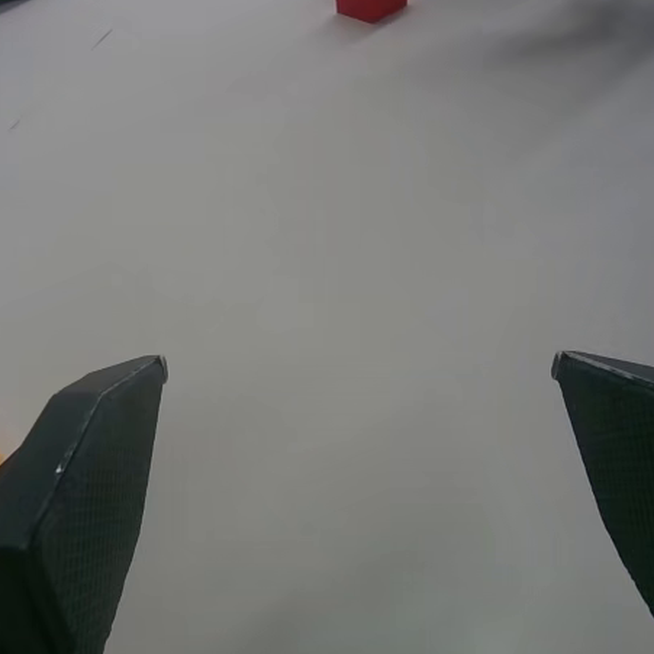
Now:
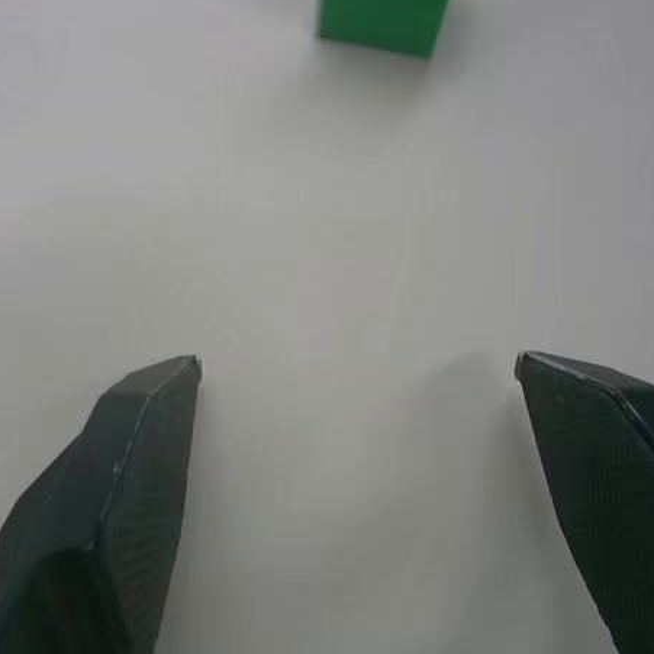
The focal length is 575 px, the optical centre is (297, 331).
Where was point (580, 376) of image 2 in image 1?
on the gripper
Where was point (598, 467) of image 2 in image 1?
on the gripper
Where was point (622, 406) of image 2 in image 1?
on the gripper
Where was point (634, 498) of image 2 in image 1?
on the gripper
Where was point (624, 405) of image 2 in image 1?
on the gripper
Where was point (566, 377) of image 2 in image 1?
on the gripper
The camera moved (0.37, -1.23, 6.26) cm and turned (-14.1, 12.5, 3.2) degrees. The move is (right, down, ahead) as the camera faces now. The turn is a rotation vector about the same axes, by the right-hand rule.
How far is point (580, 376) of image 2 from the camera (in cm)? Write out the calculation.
In image 1: it moves with the camera, so can't triangulate
Depth by eye ~ 8.0 cm
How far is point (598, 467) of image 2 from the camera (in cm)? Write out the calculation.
In image 1: it moves with the camera, so can't triangulate
Depth by eye ~ 7.4 cm
